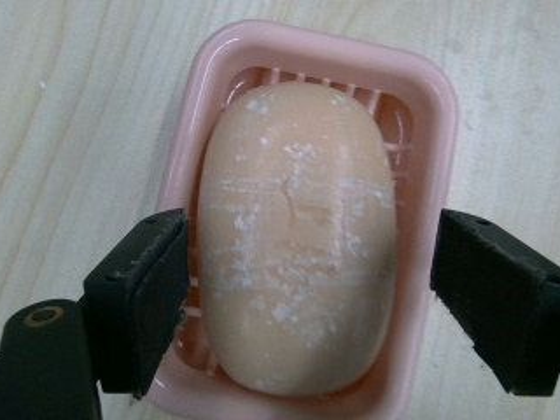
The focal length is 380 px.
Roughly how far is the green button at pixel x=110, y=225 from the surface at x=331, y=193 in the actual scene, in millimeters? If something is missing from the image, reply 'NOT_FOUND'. NOT_FOUND
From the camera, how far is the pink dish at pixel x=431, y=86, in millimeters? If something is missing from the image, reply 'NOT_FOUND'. 119 millimeters.
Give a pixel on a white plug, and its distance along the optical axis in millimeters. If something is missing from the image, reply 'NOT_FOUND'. NOT_FOUND
